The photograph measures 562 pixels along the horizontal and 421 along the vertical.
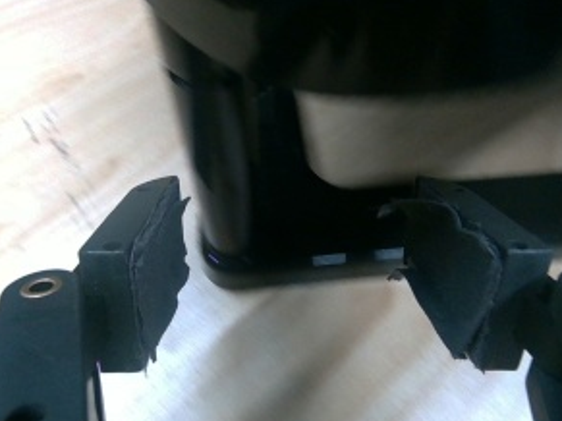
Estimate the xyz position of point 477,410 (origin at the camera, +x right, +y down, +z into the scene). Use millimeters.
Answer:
(54, 55, 115)

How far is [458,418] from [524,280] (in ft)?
0.201

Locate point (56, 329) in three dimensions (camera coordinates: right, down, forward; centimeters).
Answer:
(-3.3, 1.7, 5.9)

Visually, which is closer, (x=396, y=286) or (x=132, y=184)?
(x=396, y=286)

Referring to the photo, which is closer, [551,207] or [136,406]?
[136,406]

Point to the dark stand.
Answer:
(246,180)

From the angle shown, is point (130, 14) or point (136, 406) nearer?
point (136, 406)

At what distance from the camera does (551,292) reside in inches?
2.82

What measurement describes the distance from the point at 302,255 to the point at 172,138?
0.270 feet

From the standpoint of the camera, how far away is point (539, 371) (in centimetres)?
6.8

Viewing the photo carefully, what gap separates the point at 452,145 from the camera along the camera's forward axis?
0.168 meters

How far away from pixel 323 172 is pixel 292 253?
0.049 meters

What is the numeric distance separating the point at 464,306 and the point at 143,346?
0.196ft

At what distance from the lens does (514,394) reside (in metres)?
0.117

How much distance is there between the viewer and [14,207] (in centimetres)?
15.0

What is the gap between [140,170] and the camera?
0.527ft

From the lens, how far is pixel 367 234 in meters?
0.125

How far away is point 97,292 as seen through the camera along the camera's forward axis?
0.071m
